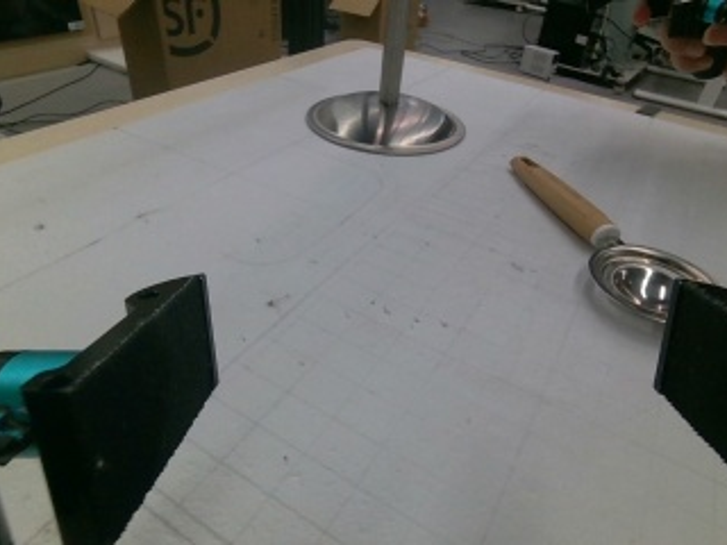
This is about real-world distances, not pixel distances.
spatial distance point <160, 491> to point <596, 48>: 362.0 cm
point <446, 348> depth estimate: 23.9 cm
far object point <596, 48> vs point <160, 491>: point <596, 48>
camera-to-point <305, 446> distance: 19.3 cm
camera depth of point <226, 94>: 49.4 cm
